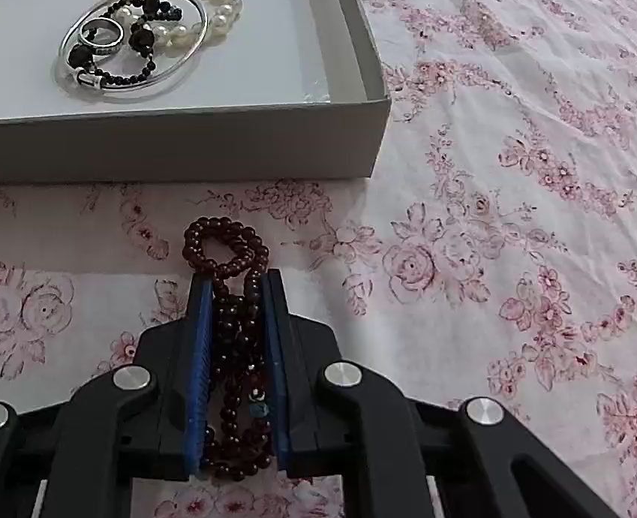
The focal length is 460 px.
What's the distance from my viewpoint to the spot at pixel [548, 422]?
4.7 in
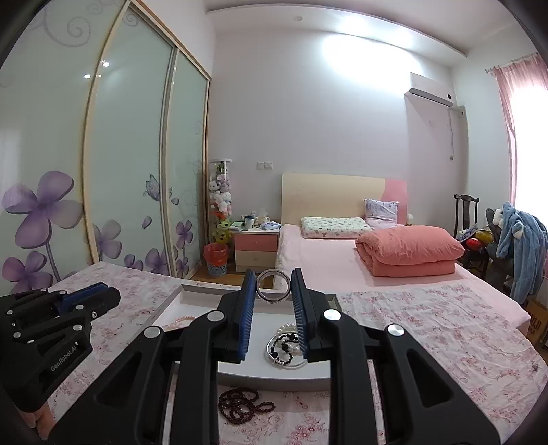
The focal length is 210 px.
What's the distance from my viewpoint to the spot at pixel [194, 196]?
81.3 in
